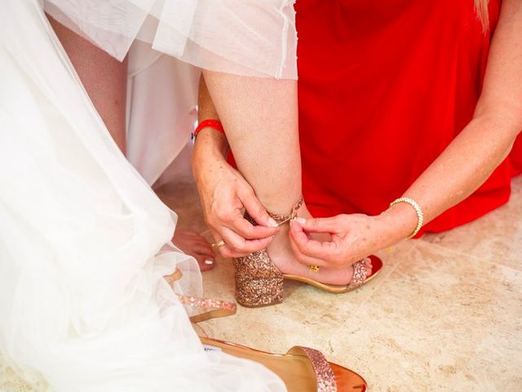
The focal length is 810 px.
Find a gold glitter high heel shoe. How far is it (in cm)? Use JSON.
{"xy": [270, 277], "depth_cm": 129.3}
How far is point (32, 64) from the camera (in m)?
1.002
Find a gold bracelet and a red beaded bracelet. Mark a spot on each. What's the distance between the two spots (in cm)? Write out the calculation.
Gold bracelet: at (417, 211), depth ≈ 122.6 cm
Red beaded bracelet: at (210, 125), depth ≈ 130.8 cm
Gap across the image ≈ 34.7 cm
Depth gap = 130.8 − 122.6 = 8.2 cm
Distance = √(gap across the image² + depth gap²) = √(34.7² + 8.2²) = 35.7 cm
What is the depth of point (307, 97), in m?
1.496
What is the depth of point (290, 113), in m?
1.152
